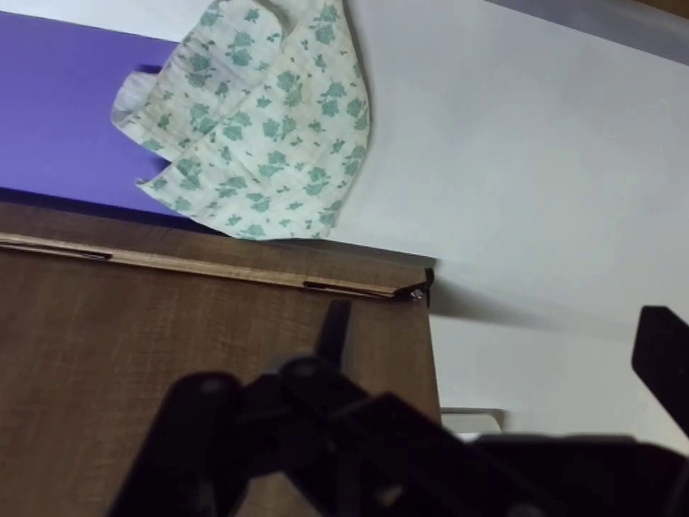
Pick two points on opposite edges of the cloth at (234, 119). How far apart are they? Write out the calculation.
Actual size ≈ 19.3 cm
Endpoints: (112, 119), (369, 119)
Apparent size = 369 - 112 = 257 px
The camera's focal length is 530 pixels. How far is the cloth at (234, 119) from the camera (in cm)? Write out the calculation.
Depth = focal length · actual size / apparent size = 530 · 19.3 / 257 = 39.8 cm
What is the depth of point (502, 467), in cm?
7.8
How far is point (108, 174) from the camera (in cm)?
43.4
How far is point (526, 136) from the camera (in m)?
0.48
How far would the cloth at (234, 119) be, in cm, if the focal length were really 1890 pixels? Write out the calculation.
Depth = focal length · actual size / apparent size = 1890 · 19.3 / 257 = 141.9 cm
